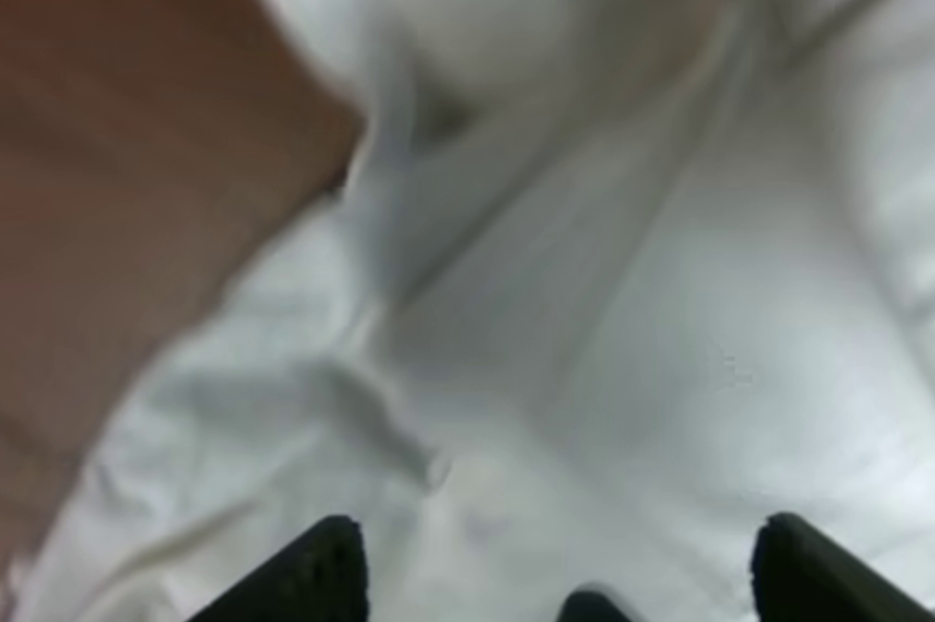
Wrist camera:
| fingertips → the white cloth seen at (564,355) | 8.5 centimetres |
